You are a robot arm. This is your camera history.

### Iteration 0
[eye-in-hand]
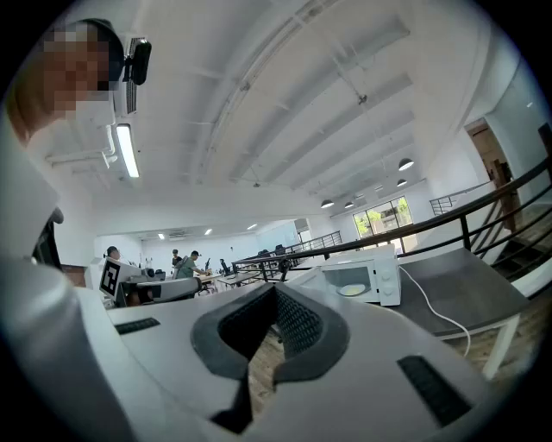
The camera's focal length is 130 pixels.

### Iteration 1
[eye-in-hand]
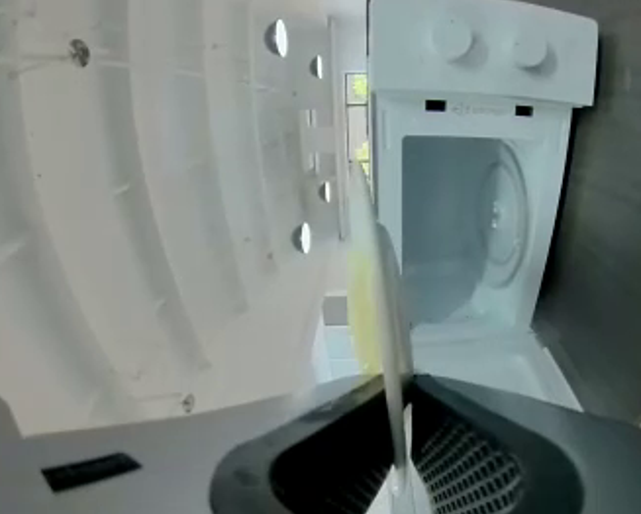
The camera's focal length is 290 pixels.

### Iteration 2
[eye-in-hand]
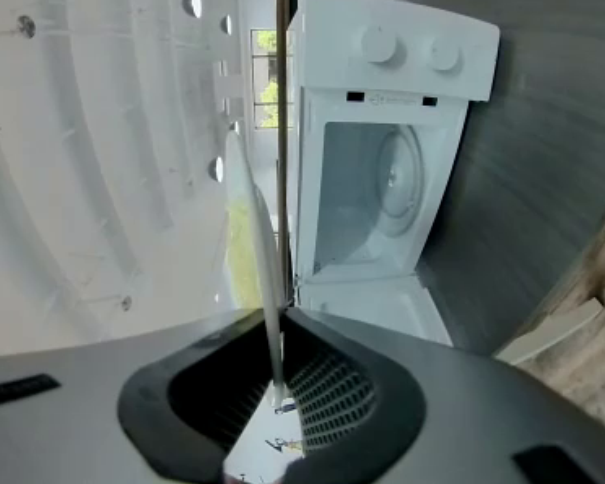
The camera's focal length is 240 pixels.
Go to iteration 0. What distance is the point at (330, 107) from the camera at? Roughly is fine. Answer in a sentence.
It's 8 ft away.
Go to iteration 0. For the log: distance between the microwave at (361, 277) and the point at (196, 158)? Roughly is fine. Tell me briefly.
Roughly 12 ft.
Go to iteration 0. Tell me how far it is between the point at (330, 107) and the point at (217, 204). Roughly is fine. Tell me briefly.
Looks like 14 ft.
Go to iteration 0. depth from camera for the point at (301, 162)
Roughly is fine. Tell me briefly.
Depth: 15 ft.
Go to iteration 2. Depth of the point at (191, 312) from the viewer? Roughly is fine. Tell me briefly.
About 13 ft from the camera.
